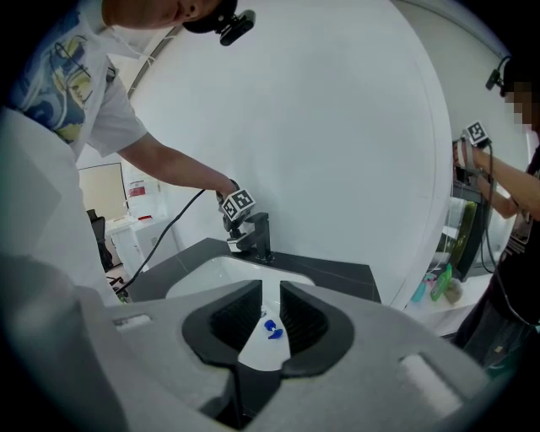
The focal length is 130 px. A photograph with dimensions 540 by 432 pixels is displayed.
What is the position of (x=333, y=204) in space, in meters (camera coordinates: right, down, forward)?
(0.208, -0.037, 0.394)

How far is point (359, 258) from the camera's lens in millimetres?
407

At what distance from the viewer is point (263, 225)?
17.11 inches

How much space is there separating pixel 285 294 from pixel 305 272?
0.333m

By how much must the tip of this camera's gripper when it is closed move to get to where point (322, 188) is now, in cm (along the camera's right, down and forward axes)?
(17.7, -14.1, 28.6)

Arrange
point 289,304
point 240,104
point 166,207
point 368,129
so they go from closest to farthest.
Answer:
point 289,304, point 368,129, point 240,104, point 166,207

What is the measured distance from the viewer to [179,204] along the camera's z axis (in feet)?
2.378

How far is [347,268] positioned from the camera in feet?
1.204

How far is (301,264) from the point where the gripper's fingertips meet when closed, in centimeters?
35.1

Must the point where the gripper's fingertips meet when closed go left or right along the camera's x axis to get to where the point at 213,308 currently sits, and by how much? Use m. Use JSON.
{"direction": "left", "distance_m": 0.024}

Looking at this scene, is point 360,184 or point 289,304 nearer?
point 289,304

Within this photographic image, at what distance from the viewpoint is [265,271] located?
0.437m

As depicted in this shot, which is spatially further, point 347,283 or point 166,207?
point 166,207

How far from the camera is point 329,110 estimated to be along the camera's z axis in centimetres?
30.2

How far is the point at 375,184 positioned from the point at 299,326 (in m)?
0.429

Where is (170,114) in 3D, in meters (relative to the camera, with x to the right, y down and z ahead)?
(-0.619, -0.627, 0.538)

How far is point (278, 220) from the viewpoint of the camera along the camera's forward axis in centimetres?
49.4

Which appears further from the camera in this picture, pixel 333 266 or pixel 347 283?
pixel 333 266

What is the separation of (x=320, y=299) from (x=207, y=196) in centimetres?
65.0

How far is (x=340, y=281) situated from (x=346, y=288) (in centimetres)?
3.0

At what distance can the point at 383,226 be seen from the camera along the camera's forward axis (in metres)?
0.344

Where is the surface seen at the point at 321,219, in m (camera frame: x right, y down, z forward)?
(0.179, 0.014, 0.426)

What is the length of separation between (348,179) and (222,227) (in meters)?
0.578

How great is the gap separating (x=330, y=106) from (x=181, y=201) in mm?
872

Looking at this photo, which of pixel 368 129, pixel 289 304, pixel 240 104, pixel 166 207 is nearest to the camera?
pixel 289 304

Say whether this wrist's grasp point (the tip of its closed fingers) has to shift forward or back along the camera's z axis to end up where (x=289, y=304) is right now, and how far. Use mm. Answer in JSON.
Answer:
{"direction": "back", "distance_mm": 24}

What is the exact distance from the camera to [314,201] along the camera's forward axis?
1.367 ft
